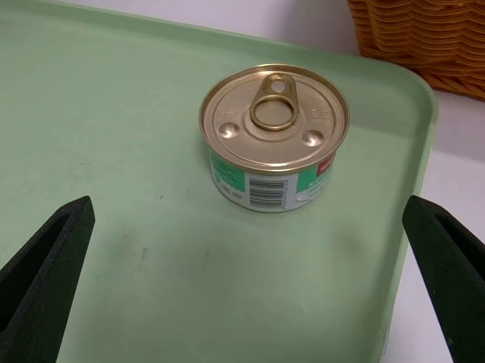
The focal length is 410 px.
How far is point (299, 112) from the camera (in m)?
0.18
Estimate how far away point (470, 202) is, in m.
0.20
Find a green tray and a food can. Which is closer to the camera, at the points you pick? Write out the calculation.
Green tray: at (7, 108), depth ≈ 25.8 cm
Food can: at (273, 109), depth ≈ 18.6 cm
Comparison: 18.6 < 25.8
Answer: food can
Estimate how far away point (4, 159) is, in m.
0.23
